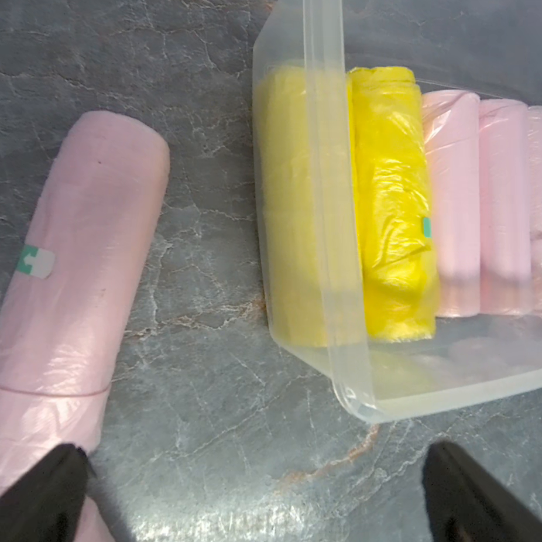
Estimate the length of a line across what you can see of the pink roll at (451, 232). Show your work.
Actual span ≈ 12.6 cm
Edge pixels: (450, 90), (453, 316)
Span in pixels = √((453 − 450)² + (316 − 90)²) = 226 px
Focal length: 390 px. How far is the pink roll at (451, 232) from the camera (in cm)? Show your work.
Depth = focal length × actual span ÷ span in pixels = 390 × 12.6 ÷ 226 = 21.7 cm
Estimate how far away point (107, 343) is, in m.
0.158
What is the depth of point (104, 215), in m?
0.156
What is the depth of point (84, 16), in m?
0.202
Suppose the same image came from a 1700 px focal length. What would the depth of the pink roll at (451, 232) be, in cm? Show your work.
Depth = focal length × actual span ÷ span in pixels = 1700 × 12.6 ÷ 226 = 94.8 cm
